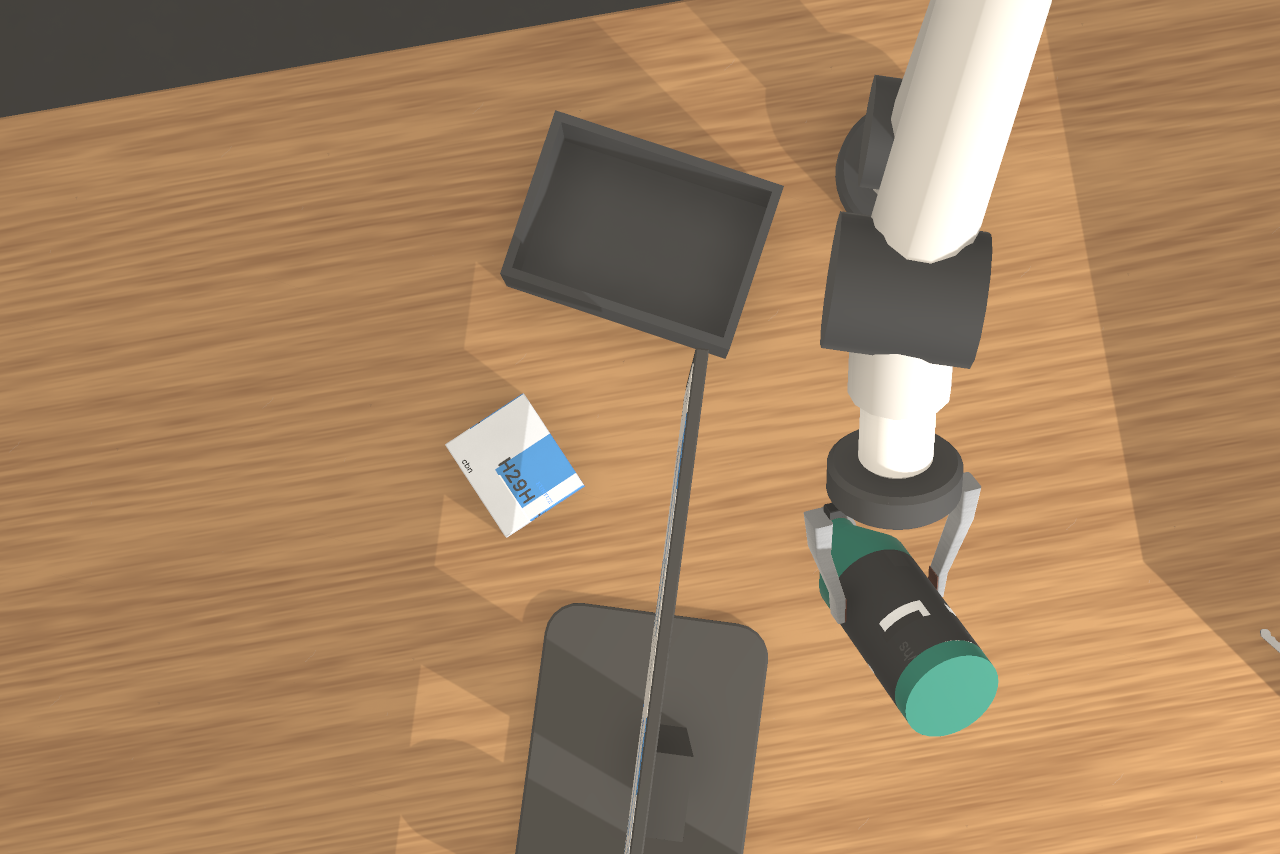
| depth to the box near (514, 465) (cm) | 188 |
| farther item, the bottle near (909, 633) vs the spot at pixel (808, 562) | spot at pixel (808, 562) |
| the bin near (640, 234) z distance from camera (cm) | 192 |
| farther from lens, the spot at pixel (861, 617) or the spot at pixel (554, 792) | spot at pixel (554, 792) |
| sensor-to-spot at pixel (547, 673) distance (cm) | 189 |
